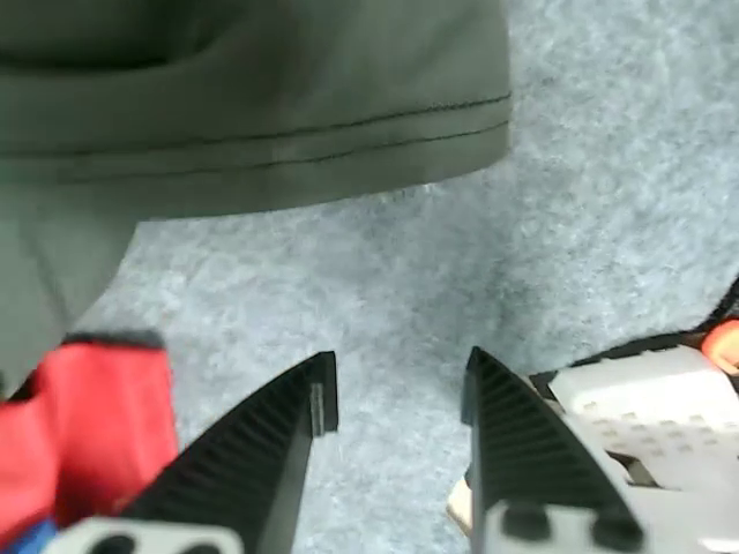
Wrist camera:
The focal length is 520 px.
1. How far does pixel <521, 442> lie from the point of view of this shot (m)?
0.095 meters
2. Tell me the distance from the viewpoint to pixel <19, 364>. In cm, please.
16.0 centimeters
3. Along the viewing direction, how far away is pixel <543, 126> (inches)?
5.9 inches
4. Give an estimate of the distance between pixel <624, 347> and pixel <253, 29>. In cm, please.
16.2 centimeters
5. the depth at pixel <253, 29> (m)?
0.130 meters
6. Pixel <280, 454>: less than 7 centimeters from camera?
No
